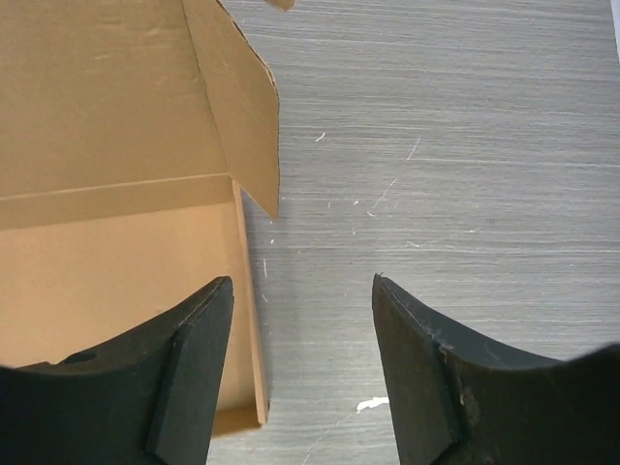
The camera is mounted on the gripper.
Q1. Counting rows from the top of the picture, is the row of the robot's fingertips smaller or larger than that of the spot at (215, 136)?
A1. The row number is larger for the robot's fingertips.

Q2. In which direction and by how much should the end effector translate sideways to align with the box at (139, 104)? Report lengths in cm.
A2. That's 8.8 cm to the left.

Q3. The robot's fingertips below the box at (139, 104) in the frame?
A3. Yes.

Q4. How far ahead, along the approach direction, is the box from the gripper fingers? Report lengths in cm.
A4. It's 10.4 cm.

